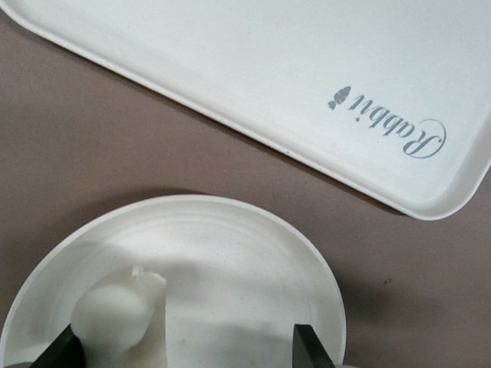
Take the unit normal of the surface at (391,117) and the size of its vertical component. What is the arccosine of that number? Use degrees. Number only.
1
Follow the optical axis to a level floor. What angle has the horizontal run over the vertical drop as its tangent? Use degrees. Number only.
18
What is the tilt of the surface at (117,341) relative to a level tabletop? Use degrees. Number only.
2
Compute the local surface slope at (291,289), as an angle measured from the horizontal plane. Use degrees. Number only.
20
